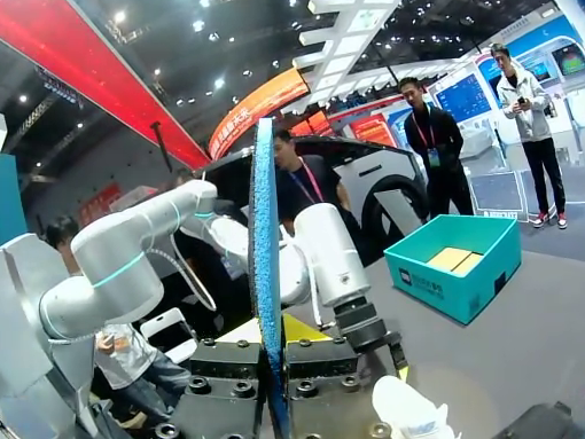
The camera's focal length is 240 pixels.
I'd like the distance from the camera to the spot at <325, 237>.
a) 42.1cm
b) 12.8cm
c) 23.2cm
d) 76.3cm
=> a) 42.1cm
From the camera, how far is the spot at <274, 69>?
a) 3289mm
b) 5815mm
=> b) 5815mm
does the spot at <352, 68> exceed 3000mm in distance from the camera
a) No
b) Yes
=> b) Yes
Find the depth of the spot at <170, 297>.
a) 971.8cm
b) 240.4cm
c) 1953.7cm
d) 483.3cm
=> b) 240.4cm
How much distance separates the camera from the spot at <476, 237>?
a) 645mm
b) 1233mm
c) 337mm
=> a) 645mm
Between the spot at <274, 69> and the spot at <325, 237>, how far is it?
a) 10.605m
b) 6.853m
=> b) 6.853m
